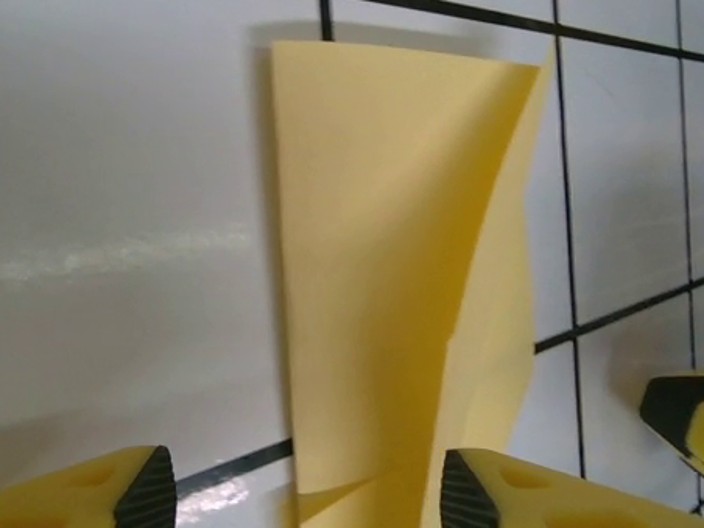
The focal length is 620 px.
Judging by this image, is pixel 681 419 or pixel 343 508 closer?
pixel 343 508

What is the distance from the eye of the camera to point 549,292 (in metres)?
0.203

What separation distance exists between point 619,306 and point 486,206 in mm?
90

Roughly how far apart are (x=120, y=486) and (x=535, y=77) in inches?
6.59

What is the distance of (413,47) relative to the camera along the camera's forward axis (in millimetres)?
157

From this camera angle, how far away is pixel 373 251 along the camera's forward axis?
148 millimetres

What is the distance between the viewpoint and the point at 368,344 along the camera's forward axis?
148 millimetres

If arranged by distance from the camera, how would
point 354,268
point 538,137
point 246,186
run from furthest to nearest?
1. point 538,137
2. point 354,268
3. point 246,186

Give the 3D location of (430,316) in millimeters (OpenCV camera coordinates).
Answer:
(20, 14, 162)

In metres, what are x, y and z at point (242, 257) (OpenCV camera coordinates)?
(-0.022, -0.001, 0.124)

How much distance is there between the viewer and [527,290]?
193 millimetres

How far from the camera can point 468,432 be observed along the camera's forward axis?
0.174 meters

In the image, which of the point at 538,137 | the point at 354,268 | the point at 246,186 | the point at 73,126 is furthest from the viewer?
the point at 538,137

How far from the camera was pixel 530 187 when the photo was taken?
0.638 ft

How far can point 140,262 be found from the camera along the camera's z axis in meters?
0.109

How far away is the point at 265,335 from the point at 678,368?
216mm

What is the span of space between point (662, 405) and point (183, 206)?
0.179 m

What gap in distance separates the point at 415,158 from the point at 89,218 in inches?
3.34

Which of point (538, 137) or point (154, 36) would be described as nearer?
point (154, 36)

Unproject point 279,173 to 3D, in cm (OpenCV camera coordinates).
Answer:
(-1.5, -1.9, 12.9)

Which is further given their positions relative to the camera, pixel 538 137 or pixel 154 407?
pixel 538 137

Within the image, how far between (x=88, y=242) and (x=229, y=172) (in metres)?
0.032

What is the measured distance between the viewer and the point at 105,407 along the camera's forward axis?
4.14 inches
